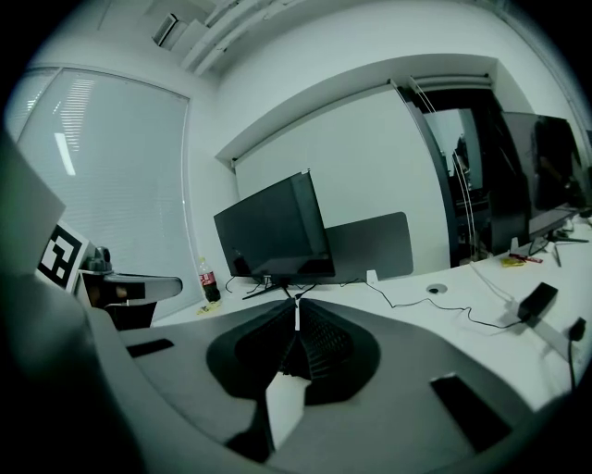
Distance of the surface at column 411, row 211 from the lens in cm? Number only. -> 56.7
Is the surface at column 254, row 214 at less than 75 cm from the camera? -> Yes
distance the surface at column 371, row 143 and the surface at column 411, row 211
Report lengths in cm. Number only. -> 40.1
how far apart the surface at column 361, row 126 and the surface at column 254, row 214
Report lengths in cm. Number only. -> 73.3
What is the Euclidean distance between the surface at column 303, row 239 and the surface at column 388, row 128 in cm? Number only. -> 73.5
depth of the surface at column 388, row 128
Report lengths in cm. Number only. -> 55.5
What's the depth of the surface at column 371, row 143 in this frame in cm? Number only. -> 61.4
